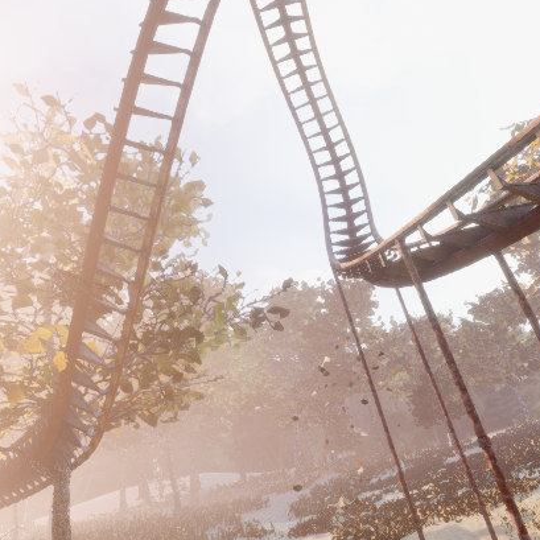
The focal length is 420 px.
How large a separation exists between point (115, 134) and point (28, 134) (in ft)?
39.8

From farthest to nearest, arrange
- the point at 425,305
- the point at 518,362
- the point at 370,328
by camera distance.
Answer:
the point at 370,328
the point at 518,362
the point at 425,305

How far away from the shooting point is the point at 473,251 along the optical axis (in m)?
8.27

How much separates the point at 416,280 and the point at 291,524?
1336 inches

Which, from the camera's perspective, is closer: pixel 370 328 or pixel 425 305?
pixel 425 305

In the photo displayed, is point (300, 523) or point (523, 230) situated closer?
point (523, 230)

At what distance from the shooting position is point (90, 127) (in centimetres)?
1544

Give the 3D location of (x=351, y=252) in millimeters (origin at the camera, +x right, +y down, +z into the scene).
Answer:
(3661, -866, 18709)

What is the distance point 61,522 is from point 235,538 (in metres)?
26.2

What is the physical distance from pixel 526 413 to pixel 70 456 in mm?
66130

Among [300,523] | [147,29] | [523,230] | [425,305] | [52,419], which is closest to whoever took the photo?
[523,230]

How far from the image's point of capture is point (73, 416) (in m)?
14.2

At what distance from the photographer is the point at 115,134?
35.4 feet

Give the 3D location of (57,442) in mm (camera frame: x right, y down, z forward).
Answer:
(-7126, 5688, 15217)

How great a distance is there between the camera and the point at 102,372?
14.9 m

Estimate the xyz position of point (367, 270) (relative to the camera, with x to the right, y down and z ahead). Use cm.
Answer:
(336, -8, 1444)

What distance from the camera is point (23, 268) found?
13.6 meters

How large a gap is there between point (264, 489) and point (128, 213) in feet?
234

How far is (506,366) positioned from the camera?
61.2 meters

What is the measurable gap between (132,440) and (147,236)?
4817cm

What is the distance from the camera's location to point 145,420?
1903 cm

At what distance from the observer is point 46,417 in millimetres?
16999

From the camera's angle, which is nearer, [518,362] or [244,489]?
[518,362]
